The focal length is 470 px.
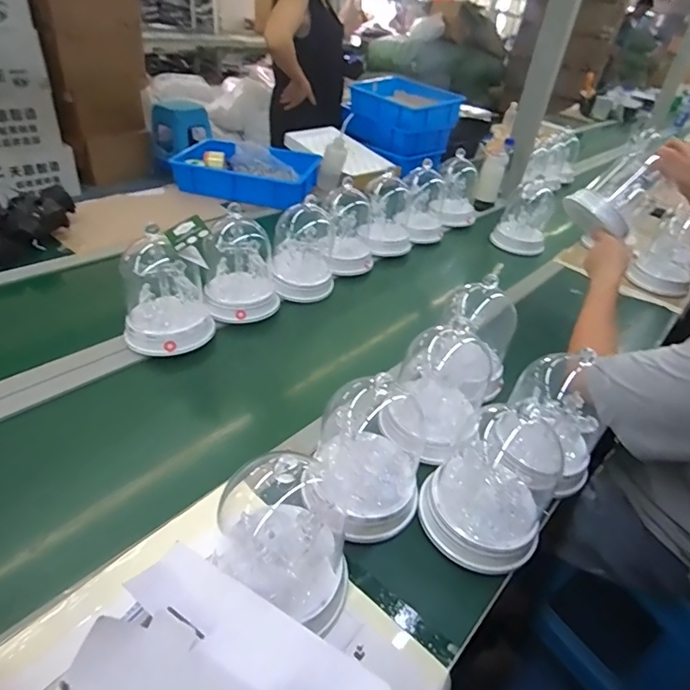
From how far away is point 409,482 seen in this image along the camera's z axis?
23.66 inches

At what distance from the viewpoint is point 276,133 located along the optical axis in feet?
6.406

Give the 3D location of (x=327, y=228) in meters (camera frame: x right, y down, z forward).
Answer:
(-0.041, -0.276, 1.106)

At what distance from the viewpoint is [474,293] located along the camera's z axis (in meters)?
0.772

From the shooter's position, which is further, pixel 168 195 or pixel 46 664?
pixel 168 195

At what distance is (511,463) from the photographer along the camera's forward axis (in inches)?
24.14

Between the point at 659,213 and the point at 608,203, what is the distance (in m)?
0.548

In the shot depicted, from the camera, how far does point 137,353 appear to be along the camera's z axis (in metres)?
0.812

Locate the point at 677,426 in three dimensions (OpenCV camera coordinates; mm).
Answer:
(486, 119, 684)

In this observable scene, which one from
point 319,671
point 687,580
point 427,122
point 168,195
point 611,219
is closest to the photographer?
point 319,671

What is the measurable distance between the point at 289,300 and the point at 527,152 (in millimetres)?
1131

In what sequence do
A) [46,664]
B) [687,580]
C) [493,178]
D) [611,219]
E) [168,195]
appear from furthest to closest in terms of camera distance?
[493,178] → [168,195] → [611,219] → [687,580] → [46,664]

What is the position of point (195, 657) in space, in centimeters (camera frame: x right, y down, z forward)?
(-11.7, 24.5, 36.7)

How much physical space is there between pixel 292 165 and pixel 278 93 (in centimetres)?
49.7

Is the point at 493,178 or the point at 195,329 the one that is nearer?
the point at 195,329

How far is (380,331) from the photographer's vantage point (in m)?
1.161

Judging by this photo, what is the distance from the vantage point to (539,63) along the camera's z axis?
142.9 centimetres

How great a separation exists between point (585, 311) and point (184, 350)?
0.750 m

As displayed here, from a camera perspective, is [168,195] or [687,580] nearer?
[687,580]

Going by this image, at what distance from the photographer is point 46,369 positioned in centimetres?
75.7

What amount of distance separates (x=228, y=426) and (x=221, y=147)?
106.9 cm

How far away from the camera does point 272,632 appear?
1.300 ft

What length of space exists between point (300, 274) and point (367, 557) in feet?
2.079
